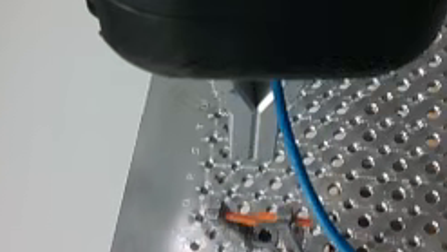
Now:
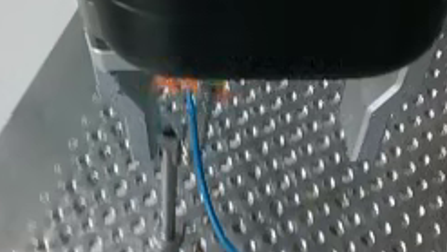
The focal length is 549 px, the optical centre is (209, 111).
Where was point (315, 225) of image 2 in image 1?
[442, 234]
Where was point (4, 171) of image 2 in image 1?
[133, 241]
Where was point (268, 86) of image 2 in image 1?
[360, 89]
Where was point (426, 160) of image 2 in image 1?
out of view
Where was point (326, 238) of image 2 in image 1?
out of view
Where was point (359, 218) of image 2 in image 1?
out of view
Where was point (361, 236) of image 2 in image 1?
out of view
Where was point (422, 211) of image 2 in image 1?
out of view
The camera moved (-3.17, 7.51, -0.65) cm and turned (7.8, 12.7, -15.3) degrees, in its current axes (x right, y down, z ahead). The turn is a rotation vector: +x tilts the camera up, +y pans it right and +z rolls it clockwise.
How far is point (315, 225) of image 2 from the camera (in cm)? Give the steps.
Match in image 1: (442, 234)
Lens distortion: small
Corrected for the turn = (442, 234) rotated by (-7.8, -12.7, 15.3) degrees = (268, 346)
Disparity in y = 346 − 225 = 121 px
Pixels from centre = 346 − 111 = 235 px
Depth = (focal length × move down − pixels from centre × move ahead) ÷ disparity = (549 × 7.51 − 235 × (-0.65)) ÷ 121 = (4122.99 − (-152.75)) ÷ 121 = 4275.74 ÷ 121 = 35.3 cm
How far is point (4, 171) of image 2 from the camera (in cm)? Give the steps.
Match in image 1: (133, 241)
Lens distortion: small
Corrected for the turn = (133, 241) rotated by (-7.8, -12.7, 15.3) degrees = (-49, 289)
Disparity in y = 289 − 171 = 118 px
Pixels from centre = 289 − 111 = 178 px
Depth = (focal length × move down − pixels from centre × move ahead) ÷ disparity = (549 × 7.51 − 178 × (-0.65)) ÷ 118 = (4122.99 − (-115.7)) ÷ 118 = 4238.69 ÷ 118 = 35.9 cm
